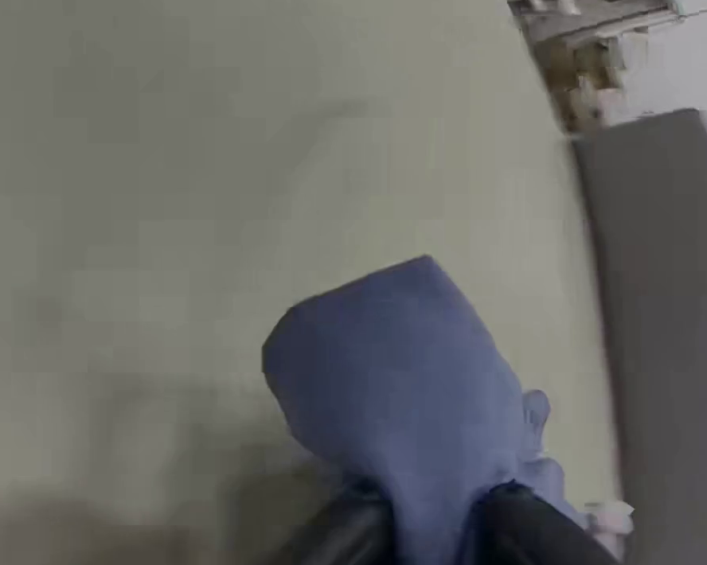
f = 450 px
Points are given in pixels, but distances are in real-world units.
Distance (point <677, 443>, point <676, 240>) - 56.3 centimeters
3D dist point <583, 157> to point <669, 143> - 30.1 centimeters
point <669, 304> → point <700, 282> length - 10.5 centimeters
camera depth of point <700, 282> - 92.2 centimeters
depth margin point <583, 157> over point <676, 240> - 34.2 centimeters
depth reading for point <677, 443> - 80.4 centimeters
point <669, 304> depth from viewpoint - 95.6 centimeters
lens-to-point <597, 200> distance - 125.0 centimeters
